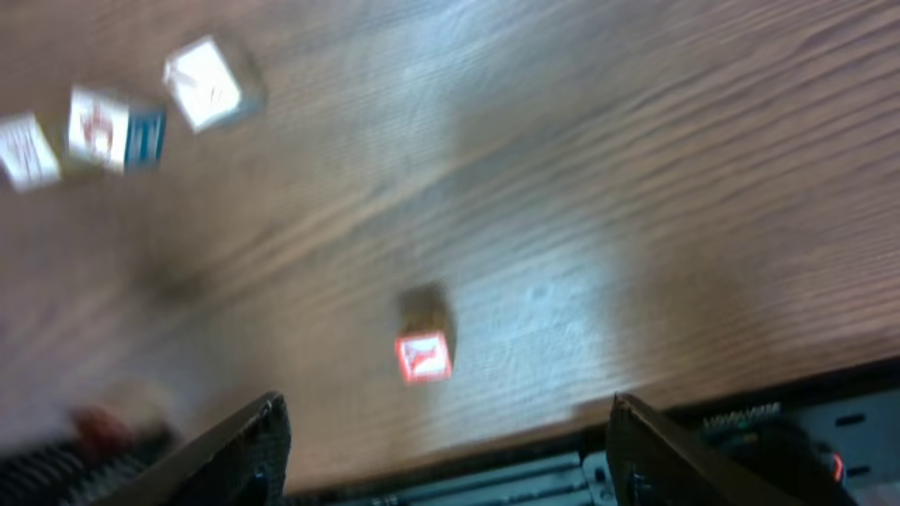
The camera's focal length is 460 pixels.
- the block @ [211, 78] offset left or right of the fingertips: left: 116 mm
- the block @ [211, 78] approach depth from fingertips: 165 mm
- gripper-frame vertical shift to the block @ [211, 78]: up: 56 mm
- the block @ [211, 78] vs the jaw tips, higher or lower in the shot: higher
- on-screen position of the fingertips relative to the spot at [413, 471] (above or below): above
